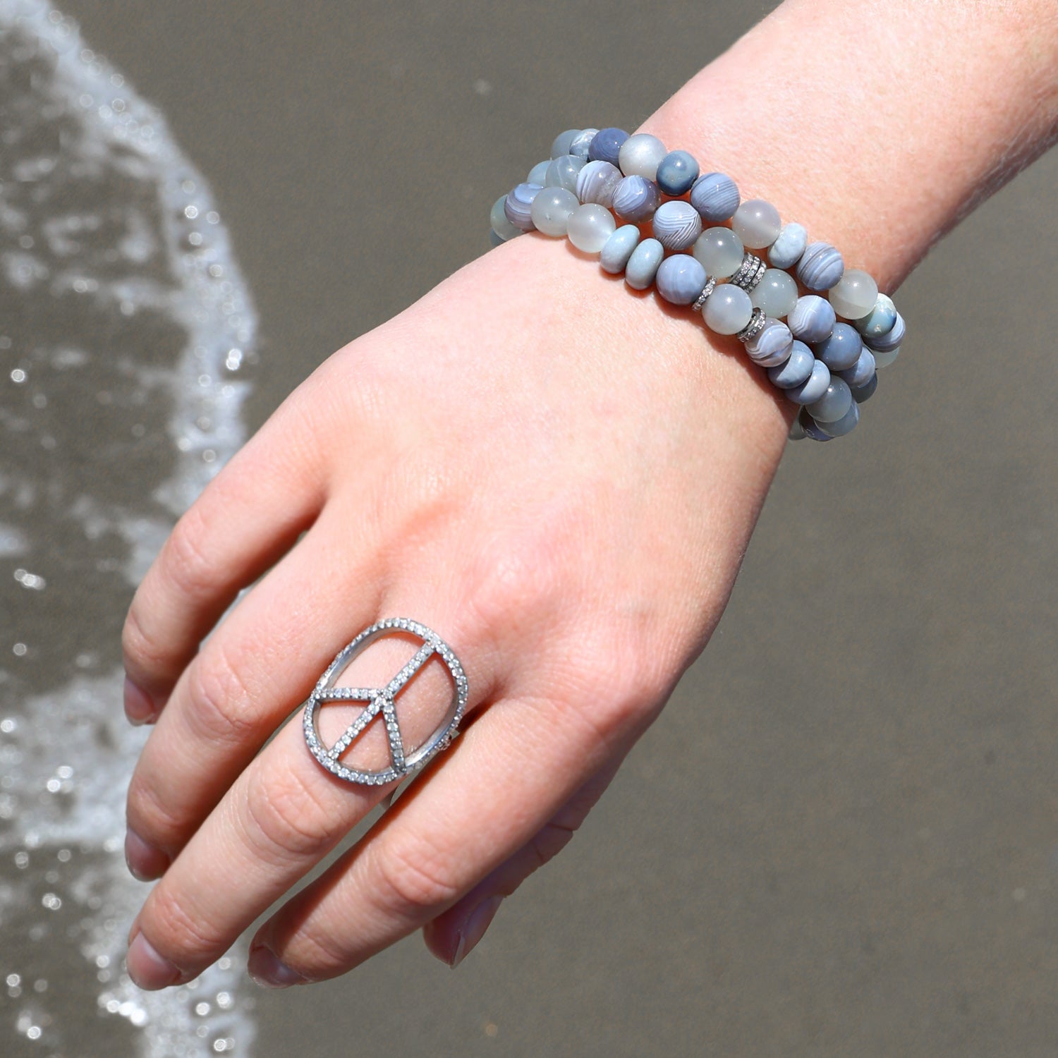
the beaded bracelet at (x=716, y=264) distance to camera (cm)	28
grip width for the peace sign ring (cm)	3
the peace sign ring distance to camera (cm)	27
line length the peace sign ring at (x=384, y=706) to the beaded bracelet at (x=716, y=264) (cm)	10
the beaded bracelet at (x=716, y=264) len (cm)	7
